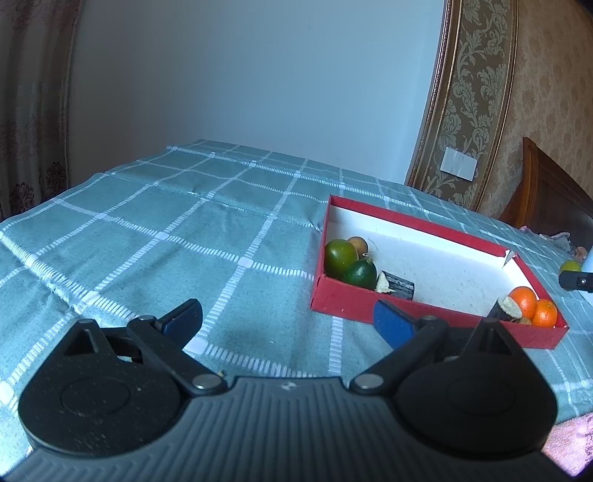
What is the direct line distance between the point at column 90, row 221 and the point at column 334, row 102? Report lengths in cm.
75.3
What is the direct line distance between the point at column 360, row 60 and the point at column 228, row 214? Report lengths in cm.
71.1
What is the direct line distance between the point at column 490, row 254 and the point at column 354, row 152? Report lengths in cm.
60.1
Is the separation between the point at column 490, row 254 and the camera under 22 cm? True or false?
false
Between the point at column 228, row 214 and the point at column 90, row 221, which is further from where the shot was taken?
point at column 228, row 214
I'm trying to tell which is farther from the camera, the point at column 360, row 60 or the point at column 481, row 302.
point at column 360, row 60
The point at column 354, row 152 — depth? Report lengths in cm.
85.2
